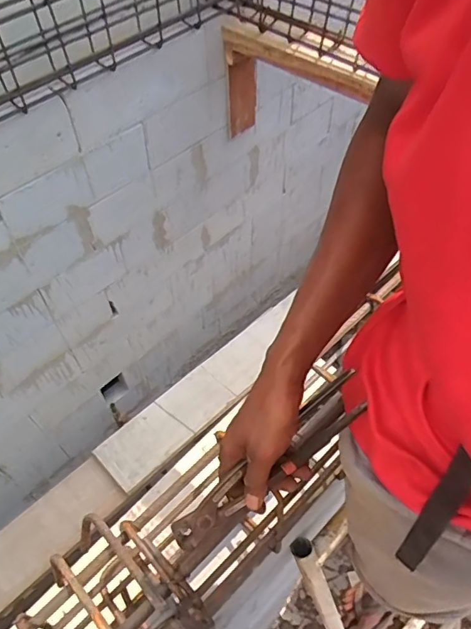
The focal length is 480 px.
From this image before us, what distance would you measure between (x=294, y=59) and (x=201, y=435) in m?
1.822

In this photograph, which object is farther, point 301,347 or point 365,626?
point 365,626

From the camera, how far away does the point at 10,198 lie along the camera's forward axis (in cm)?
166.6

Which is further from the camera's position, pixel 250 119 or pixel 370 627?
pixel 250 119

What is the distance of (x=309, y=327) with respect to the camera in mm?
455

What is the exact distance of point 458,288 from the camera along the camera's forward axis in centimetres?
27.1

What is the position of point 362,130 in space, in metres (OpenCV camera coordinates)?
(0.108, -0.156, 0.433)

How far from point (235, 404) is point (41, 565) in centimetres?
131.3

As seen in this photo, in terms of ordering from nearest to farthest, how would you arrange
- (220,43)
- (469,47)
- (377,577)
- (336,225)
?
(469,47), (336,225), (377,577), (220,43)

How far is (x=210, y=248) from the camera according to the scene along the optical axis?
107.79 inches

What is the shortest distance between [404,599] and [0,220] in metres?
1.652

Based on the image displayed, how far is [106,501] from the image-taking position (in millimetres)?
2391

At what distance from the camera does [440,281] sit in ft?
0.916

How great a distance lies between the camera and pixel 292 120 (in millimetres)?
2638

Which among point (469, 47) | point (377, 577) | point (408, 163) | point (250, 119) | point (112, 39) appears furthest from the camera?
point (250, 119)

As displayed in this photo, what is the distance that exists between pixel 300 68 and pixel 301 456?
1614mm

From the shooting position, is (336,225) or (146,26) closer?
(336,225)

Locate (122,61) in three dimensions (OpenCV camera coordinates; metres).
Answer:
(-0.388, -0.853, 1.707)

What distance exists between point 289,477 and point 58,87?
1.583 metres

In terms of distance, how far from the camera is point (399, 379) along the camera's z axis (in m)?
0.462

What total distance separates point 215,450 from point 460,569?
0.286 metres

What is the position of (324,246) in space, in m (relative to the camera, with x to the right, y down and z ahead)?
(0.081, -0.060, 0.451)

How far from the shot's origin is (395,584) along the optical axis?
630 mm
